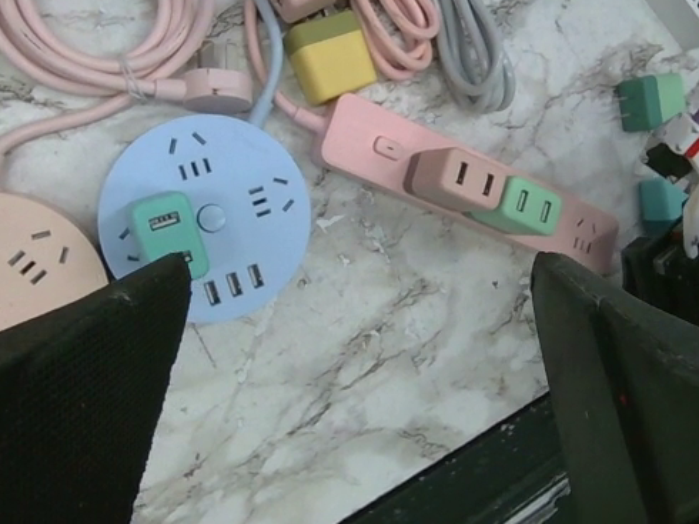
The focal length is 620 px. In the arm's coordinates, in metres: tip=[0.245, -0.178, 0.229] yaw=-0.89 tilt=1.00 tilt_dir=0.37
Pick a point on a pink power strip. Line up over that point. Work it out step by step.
Pink power strip: at (370, 142)
Where the gripper would land: (213, 242)
Gap right in the image ~ 0.088 m
Gap up in the image ~ 0.056 m
Image right, in the arm's axes = (cos(yaw), sin(yaw)) = (cos(-0.89), sin(-0.89)) = (0.629, -0.777)
Image up, in the arm's axes = (-sin(yaw), cos(yaw)) = (0.777, 0.629)
Move = gap right * image right + gap up * image up = 0.088 * (0.629, -0.777) + 0.056 * (0.777, 0.629) = (0.099, -0.033) m
New position = tip + move = (0.245, -0.178) + (0.099, -0.033) = (0.344, -0.211) m
Distance to move = sqrt(0.099**2 + (-0.033)**2) = 0.104 m
Already lined up (within 0.02 m)? 0.104 >= 0.02, so no
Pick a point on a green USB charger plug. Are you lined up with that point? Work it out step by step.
Green USB charger plug: at (164, 227)
Where the gripper would land: (213, 242)
Gap right in the image ~ -0.030 m
Gap up in the image ~ 0.008 m
Image right, in the arm's axes = (cos(yaw), sin(yaw)) = (cos(-0.89), sin(-0.89)) = (0.629, -0.777)
Image up, in the arm's axes = (-sin(yaw), cos(yaw)) = (0.777, 0.629)
Move = gap right * image right + gap up * image up = -0.030 * (0.629, -0.777) + 0.008 * (0.777, 0.629) = (-0.013, 0.028) m
New position = tip + move = (0.245, -0.178) + (-0.013, 0.028) = (0.232, -0.150) m
Distance to move = sqrt((-0.013)**2 + 0.028**2) = 0.031 m
Lined up (within 0.02 m)? 0.031 >= 0.02, so no
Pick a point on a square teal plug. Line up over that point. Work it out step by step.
Square teal plug: at (651, 94)
Where the gripper would land: (213, 242)
Gap right in the image ~ 0.319 m
Gap up in the image ~ 0.106 m
Image right, in the arm's axes = (cos(yaw), sin(yaw)) = (cos(-0.89), sin(-0.89)) = (0.629, -0.777)
Image up, in the arm's axes = (-sin(yaw), cos(yaw)) = (0.777, 0.629)
Move = gap right * image right + gap up * image up = 0.319 * (0.629, -0.777) + 0.106 * (0.777, 0.629) = (0.283, -0.181) m
New position = tip + move = (0.245, -0.178) + (0.283, -0.181) = (0.528, -0.359) m
Distance to move = sqrt(0.283**2 + (-0.181)**2) = 0.336 m
Already lined up (within 0.02 m)? 0.336 >= 0.02, so no
